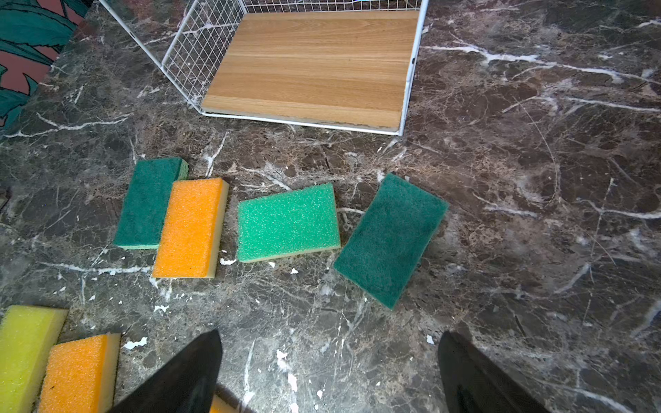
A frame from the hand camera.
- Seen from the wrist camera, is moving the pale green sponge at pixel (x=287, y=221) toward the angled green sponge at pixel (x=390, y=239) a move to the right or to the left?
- right
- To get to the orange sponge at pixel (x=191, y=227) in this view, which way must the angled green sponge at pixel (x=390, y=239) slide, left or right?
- left
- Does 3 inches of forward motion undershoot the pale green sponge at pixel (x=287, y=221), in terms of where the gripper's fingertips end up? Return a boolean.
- true
